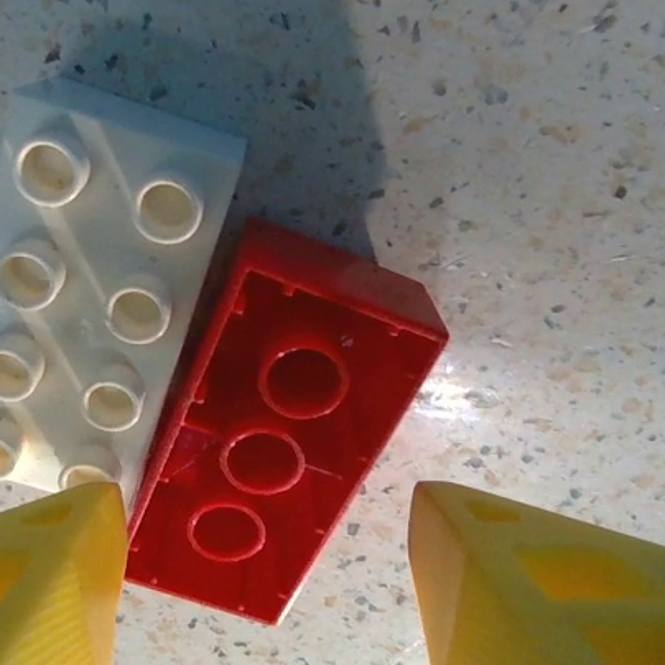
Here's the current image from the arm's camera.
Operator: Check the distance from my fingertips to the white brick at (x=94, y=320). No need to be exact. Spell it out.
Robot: four centimetres
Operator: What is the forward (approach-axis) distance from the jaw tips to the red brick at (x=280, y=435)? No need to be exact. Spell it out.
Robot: one centimetre
